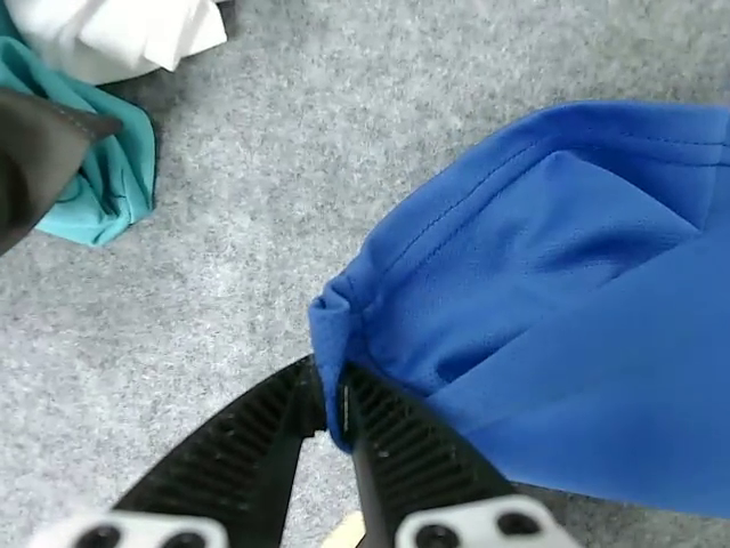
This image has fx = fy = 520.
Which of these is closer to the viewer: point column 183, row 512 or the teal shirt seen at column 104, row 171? point column 183, row 512
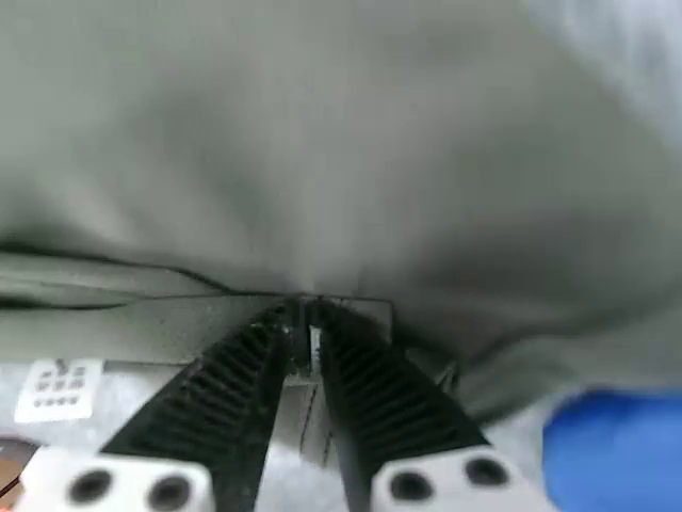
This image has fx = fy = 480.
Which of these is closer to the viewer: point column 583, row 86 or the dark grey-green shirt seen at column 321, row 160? point column 583, row 86
